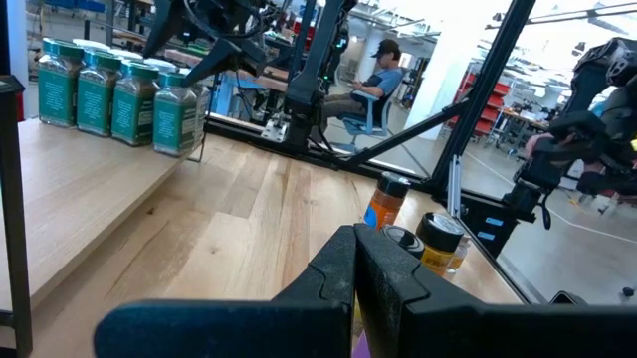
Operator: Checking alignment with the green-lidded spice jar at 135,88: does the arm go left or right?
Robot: left
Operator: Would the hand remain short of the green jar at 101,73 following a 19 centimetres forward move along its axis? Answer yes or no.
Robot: Yes.
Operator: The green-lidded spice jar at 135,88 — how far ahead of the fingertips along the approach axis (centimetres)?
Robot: 32.7
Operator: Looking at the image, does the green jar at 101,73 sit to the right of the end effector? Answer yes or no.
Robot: No.
